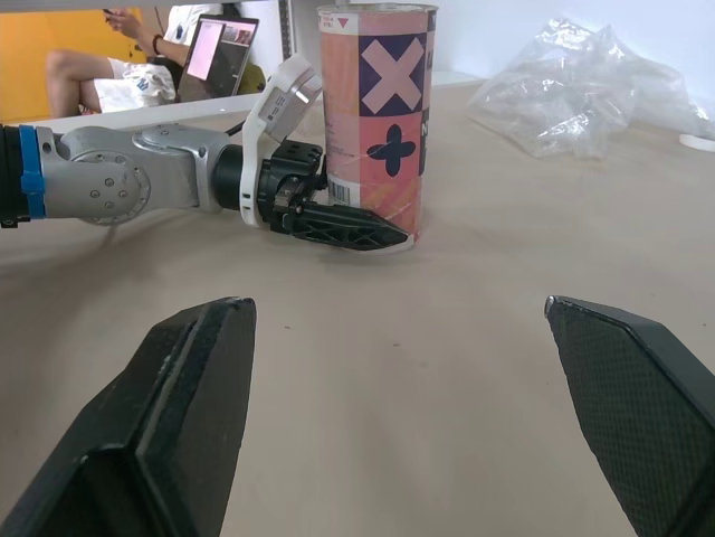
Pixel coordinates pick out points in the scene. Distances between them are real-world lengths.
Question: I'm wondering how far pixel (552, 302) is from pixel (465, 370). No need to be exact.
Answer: 4in.

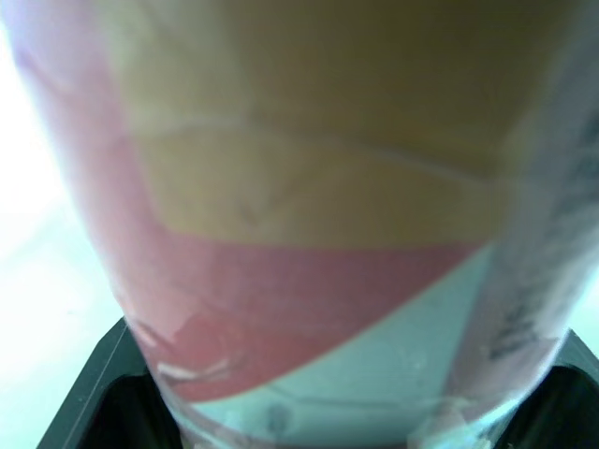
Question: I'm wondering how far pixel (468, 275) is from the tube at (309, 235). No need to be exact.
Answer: 1in.

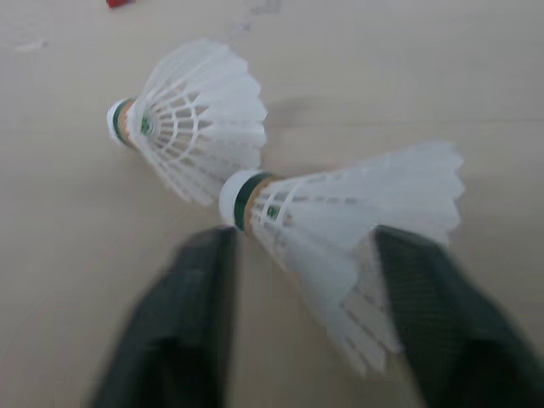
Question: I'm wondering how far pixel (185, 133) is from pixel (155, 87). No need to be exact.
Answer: 1in.

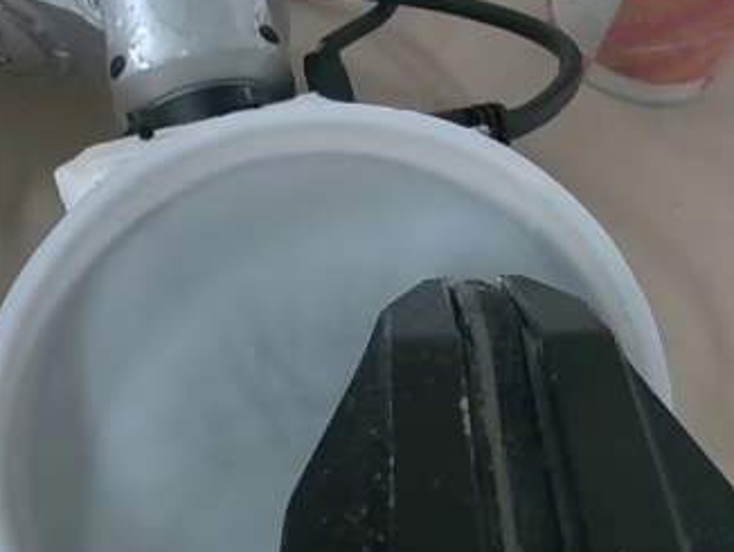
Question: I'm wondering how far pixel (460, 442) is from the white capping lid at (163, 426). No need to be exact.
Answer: 2in.

